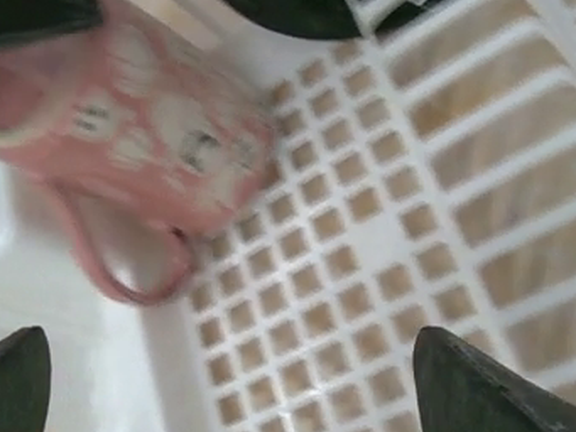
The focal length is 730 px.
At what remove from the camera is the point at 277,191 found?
0.365m

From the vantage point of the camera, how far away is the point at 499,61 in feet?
0.960

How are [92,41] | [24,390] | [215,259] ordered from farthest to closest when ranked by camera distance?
[215,259], [92,41], [24,390]

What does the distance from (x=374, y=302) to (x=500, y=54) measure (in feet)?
0.377

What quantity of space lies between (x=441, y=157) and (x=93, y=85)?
148 mm

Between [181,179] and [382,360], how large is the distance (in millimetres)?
115

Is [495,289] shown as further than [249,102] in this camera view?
No

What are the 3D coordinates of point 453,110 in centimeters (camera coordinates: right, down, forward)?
(6.8, -4.3, 30.8)

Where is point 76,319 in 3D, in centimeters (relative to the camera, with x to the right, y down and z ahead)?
(-11.5, 5.6, 39.0)

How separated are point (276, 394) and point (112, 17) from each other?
7.05 inches

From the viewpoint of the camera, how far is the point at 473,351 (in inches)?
5.01

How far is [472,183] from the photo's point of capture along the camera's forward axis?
0.312 metres

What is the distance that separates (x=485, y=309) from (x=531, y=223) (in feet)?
0.128

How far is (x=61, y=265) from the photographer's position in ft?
1.150

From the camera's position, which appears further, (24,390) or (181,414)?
(181,414)

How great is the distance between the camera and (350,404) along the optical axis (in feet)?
1.034

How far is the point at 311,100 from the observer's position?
369 mm

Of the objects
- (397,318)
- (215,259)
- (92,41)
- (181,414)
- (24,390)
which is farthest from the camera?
(215,259)

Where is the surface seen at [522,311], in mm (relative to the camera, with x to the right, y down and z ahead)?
(92, 38, 290)

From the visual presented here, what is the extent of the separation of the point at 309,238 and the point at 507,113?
0.104m

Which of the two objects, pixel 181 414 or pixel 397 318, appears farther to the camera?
pixel 181 414

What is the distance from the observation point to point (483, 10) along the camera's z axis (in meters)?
0.289

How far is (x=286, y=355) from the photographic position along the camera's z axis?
1.107 ft
